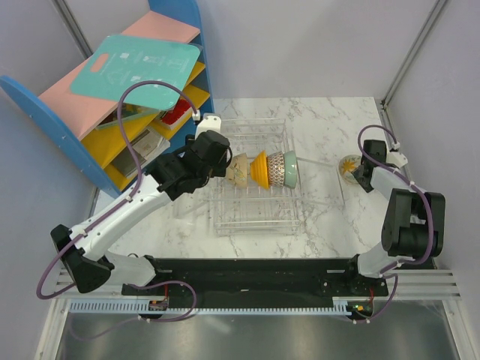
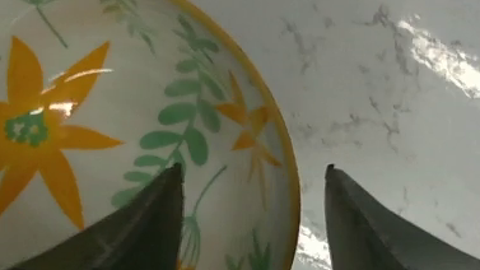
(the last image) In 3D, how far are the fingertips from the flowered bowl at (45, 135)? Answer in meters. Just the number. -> 0.077
